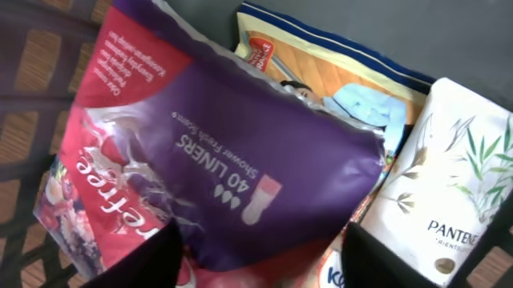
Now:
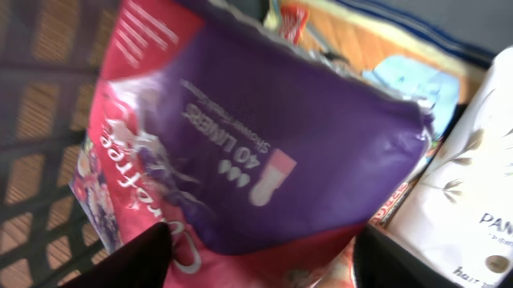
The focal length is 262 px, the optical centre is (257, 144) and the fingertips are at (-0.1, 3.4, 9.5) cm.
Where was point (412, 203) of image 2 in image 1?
[373, 214]
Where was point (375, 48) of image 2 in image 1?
[334, 77]
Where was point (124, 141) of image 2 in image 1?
[108, 167]
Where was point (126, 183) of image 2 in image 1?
[109, 208]
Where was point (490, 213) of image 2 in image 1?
[436, 220]
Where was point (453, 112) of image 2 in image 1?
[402, 131]
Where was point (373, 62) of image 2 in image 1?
[333, 89]
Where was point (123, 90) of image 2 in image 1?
[102, 116]
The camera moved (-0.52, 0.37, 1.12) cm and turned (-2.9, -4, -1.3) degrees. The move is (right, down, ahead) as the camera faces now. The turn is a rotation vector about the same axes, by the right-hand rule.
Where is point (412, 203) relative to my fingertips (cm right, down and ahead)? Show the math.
Same point in image 1: (373, 214)
Lens distortion: small
Corrected for the turn = (373, 214) rotated by (2.9, 4, 1.3) degrees = (392, 205)
Parallax in x = 392 − 412 = -20 px
Pixels from centre = 392 − 257 = 135 px
Depth = (focal length × move right − pixels from centre × move ahead) / parallax = (262 × (-0.52) − 135 × 1.12) / (-20) = (-136.24 − 151.2) / (-20) = -287.44 / (-20) = 14.4 cm
Right of the camera ≈ 8.7 cm
Down from the camera ≈ 3.3 cm
From the fingertips = (right, down, depth) − fingertips = (8.7, 3.3, 14.4) − (-0.1, 3.4, 9.5) = (8.8, -0.1, 4.9) cm
Would closing now pinch that exact spot? no
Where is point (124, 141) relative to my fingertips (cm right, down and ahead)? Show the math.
Same point in image 1: (108, 167)
Lens distortion: small
Corrected for the turn = (108, 167) rotated by (2.9, 4, 1.3) degrees = (131, 150)
Parallax in y = 150 − 141 = 9 px, too small to triangulate
Estimated depth ≈ 10.1 cm
Right of the camera = (x − centre x) × depth / focal length = (124 − 257) × 10.1 / 262 = -5.1 cm
Down from the camera = (y − centre y) × depth / focal length = (141 − 144) × 10.1 / 262 = -0.1 cm
From the fingertips = (right, down, depth) − fingertips = (-5.1, -0.1, 10.1) − (-0.1, 3.4, 9.5) = (-5.0, -3.5, 0.6) cm
Would closing now pinch that exact spot? no
